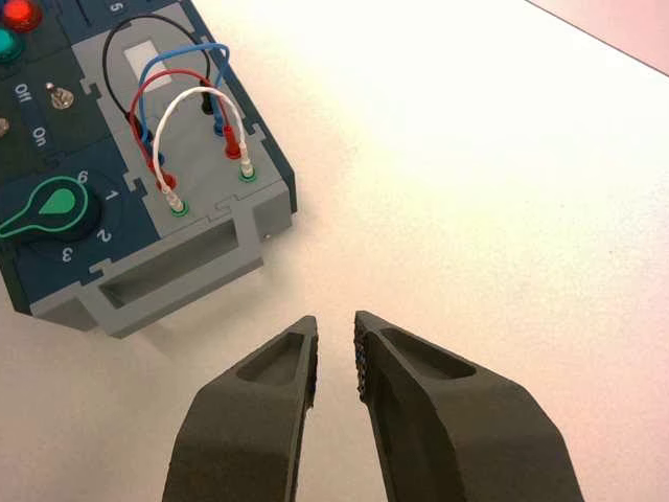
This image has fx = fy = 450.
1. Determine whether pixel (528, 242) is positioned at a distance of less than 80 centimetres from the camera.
Yes
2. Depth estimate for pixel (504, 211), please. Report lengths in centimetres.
42.5
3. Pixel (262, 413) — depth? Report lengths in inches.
2.9
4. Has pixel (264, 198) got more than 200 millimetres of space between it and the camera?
Yes
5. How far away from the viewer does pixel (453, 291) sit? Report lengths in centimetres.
39.9
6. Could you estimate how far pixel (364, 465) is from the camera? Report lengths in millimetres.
352
